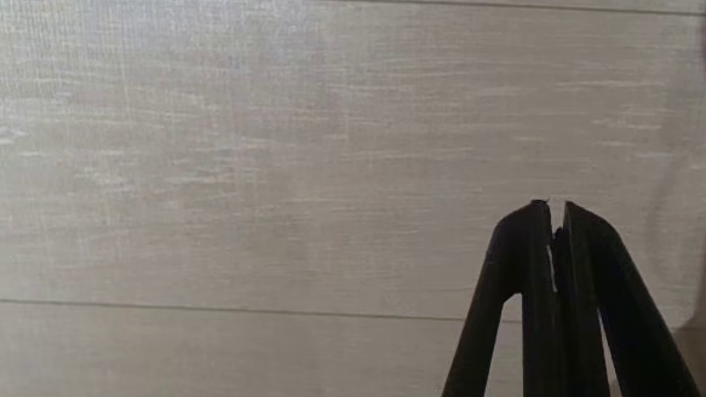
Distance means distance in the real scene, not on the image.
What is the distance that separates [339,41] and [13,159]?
216mm

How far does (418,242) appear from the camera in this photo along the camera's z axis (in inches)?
19.59

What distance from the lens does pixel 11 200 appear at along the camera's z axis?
1.751 feet

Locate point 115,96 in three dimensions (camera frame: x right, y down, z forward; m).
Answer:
(-0.136, -0.059, 0.500)

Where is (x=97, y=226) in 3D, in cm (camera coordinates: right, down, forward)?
(-15.8, 1.9, 53.0)

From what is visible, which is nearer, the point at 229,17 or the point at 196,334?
the point at 229,17

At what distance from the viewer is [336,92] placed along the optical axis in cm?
47.7

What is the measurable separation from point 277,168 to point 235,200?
0.035 m

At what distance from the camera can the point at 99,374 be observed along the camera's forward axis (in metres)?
0.567

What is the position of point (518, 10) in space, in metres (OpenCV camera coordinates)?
(0.094, -0.106, 0.445)

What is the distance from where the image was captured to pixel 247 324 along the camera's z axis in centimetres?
53.5

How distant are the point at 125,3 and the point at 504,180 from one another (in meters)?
0.239

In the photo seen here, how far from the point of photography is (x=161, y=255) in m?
0.529

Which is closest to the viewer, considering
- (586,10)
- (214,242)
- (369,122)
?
(586,10)

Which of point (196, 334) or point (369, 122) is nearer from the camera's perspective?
point (369, 122)

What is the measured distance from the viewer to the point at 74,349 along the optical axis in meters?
0.563

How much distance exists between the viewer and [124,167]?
0.514 m

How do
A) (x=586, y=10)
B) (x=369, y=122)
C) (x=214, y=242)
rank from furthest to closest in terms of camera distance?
(x=214, y=242) > (x=369, y=122) > (x=586, y=10)

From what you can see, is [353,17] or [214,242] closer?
[353,17]

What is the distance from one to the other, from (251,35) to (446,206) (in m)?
0.150

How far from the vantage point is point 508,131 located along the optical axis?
0.466 metres

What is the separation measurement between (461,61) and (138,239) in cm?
23.3

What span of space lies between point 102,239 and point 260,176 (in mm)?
114
